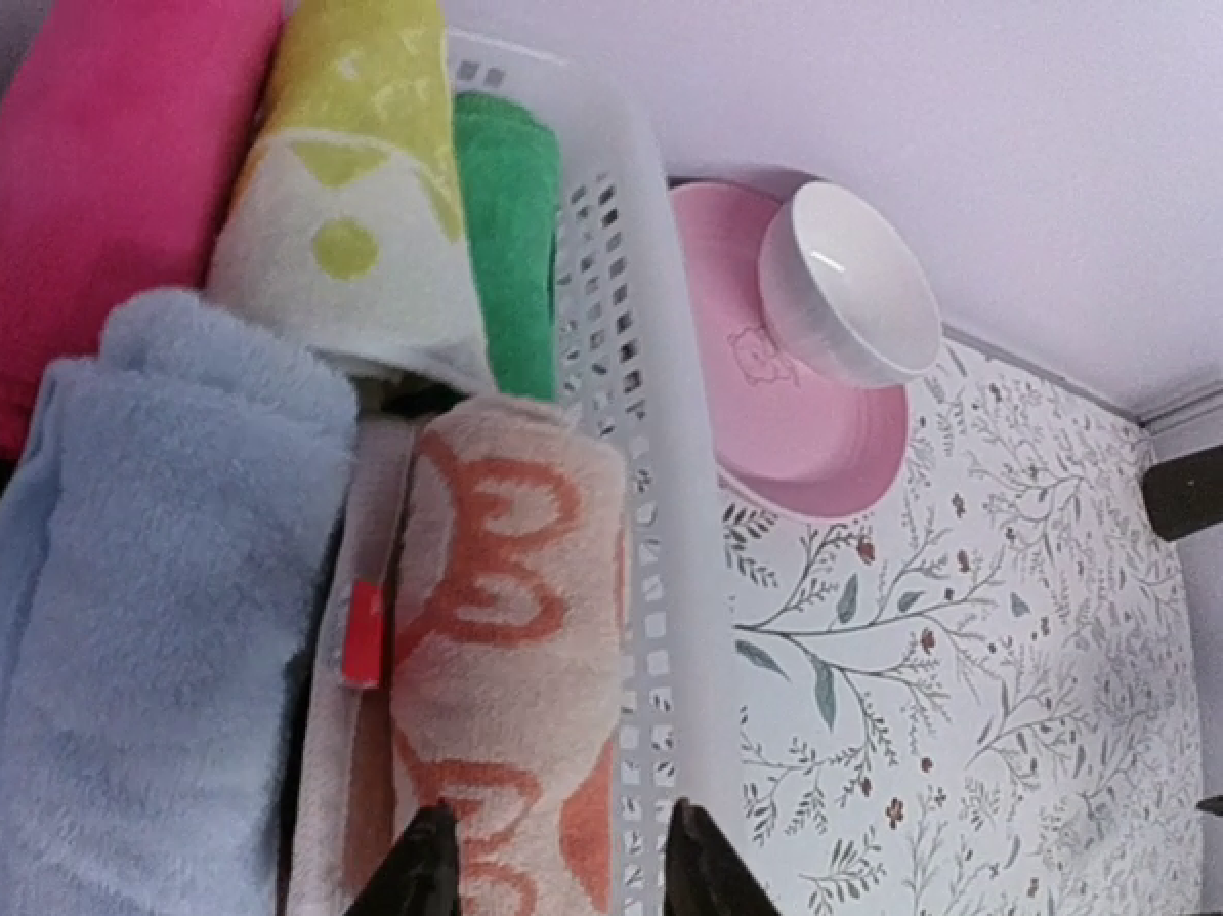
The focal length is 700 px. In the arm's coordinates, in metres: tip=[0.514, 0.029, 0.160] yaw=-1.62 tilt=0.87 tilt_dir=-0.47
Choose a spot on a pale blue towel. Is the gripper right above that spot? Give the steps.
Pale blue towel: at (164, 527)
Spot straight below the gripper: (488, 808)
Offset right in the picture ≈ -0.062 m
Offset up in the picture ≈ 0.047 m
Picture right, in the arm's axes = (cos(yaw), sin(yaw)) = (cos(-1.62), sin(-1.62)) = (-0.049, -0.999)
Picture up, in the arm's axes = (-sin(yaw), cos(yaw)) = (0.999, -0.049)
Move = offset right × picture right + offset up × picture up = -0.062 × (-0.049, -0.999) + 0.047 × (0.999, -0.049) = (0.050, 0.060) m
Goal = tip + move = (0.514, 0.029) + (0.050, 0.060) = (0.564, 0.089) m
Length of the move = √(0.050² + 0.060²) = 0.078 m
Lined up (within 0.02 m)? 0.078 ≥ 0.02, so no
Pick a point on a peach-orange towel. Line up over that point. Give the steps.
Peach-orange towel: at (511, 609)
Spot straight below the gripper: (488, 808)
Offset right in the picture ≈ 0.003 m
Offset up in the picture ≈ 0.038 m
Picture right, in the arm's axes = (cos(yaw), sin(yaw)) = (cos(-1.62), sin(-1.62)) = (-0.049, -0.999)
Picture up, in the arm's axes = (-sin(yaw), cos(yaw)) = (0.999, -0.049)
Move = offset right × picture right + offset up × picture up = 0.003 × (-0.049, -0.999) + 0.038 × (0.999, -0.049) = (0.038, -0.005) m
Goal = tip + move = (0.514, 0.029) + (0.038, -0.005) = (0.552, 0.024) m
Length of the move = √(0.038² + (-0.005)²) = 0.038 m
Lined up to begin with (within 0.02 m)? 0.038 ≥ 0.02, so no
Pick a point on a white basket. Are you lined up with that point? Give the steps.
White basket: at (634, 388)
Spot straight below the gripper: (488, 808)
Offset right in the picture ≈ 0.057 m
Offset up in the picture ≈ 0.113 m
Picture right, in the arm's axes = (cos(yaw), sin(yaw)) = (cos(-1.62), sin(-1.62)) = (-0.049, -0.999)
Picture up, in the arm's axes = (-sin(yaw), cos(yaw)) = (0.999, -0.049)
Move = offset right × picture right + offset up × picture up = 0.057 × (-0.049, -0.999) + 0.113 × (0.999, -0.049) = (0.110, -0.062) m
Goal = tip + move = (0.514, 0.029) + (0.110, -0.062) = (0.624, -0.033) m
Length of the move = √(0.110² + (-0.062)²) = 0.126 m
Lined up (within 0.02 m)? 0.126 ≥ 0.02, so no
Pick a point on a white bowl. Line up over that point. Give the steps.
White bowl: at (820, 302)
Spot straight below the gripper: (488, 808)
Offset right in the picture ≈ 0.177 m
Offset up in the picture ≈ 0.196 m
Picture right, in the arm's axes = (cos(yaw), sin(yaw)) = (cos(-1.62), sin(-1.62)) = (-0.049, -0.999)
Picture up, in the arm's axes = (-sin(yaw), cos(yaw)) = (0.999, -0.049)
Move = offset right × picture right + offset up × picture up = 0.177 × (-0.049, -0.999) + 0.196 × (0.999, -0.049) = (0.187, -0.186) m
Goal = tip + move = (0.514, 0.029) + (0.187, -0.186) = (0.701, -0.157) m
Length of the move = √(0.187² + (-0.186)²) = 0.264 m
Lined up to begin with (within 0.02 m)? 0.264 ≥ 0.02, so no
